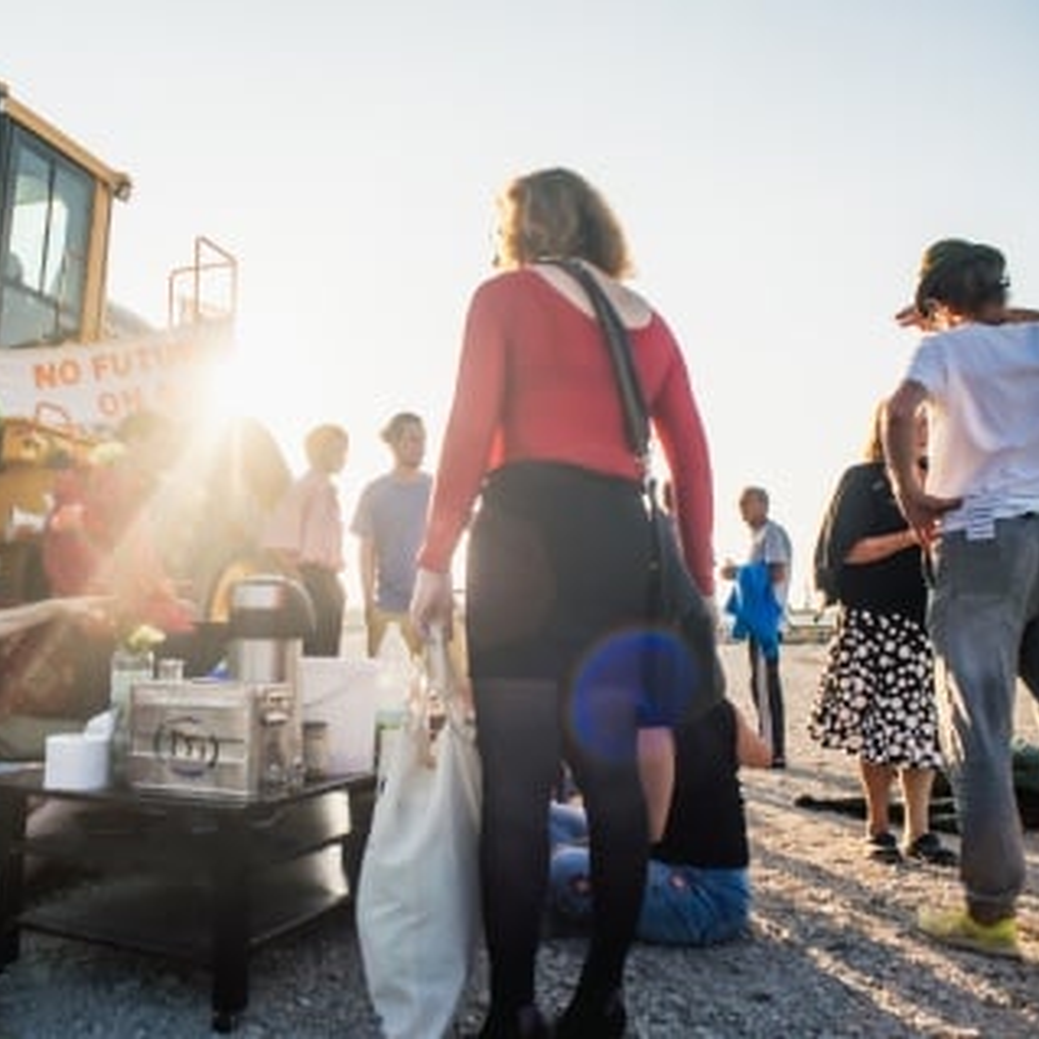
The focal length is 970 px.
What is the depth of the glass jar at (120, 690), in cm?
226.6
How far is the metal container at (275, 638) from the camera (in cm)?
237.5
